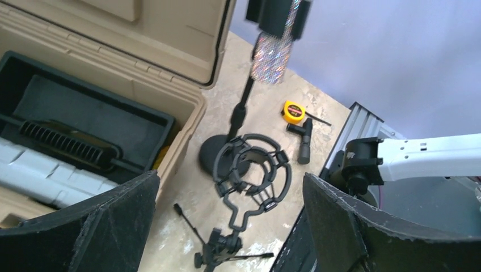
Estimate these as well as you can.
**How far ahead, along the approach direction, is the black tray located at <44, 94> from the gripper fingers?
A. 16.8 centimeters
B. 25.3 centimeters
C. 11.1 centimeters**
B

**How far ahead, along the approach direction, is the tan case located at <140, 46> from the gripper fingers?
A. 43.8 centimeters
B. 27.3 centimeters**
B

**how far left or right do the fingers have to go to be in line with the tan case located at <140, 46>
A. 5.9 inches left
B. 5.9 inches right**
A

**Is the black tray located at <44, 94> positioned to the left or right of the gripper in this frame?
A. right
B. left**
B

